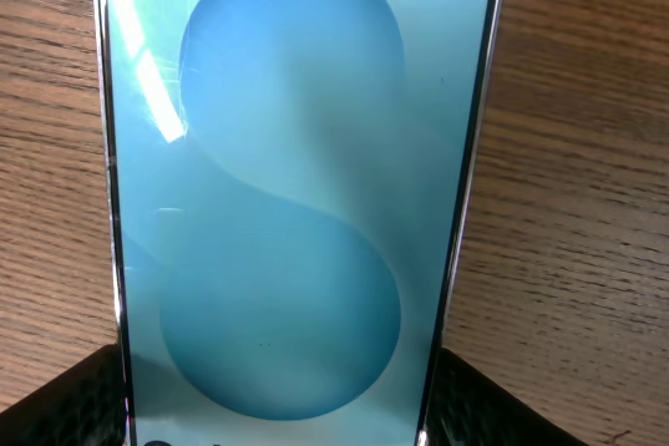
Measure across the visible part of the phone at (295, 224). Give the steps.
Physical size ~ 7.0 cm
Opposite edges: (111, 224), (461, 224)
Size in pixels = 461 - 111 = 350 px
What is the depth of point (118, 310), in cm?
8.4
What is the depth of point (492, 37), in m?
0.077
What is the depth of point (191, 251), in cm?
7.9
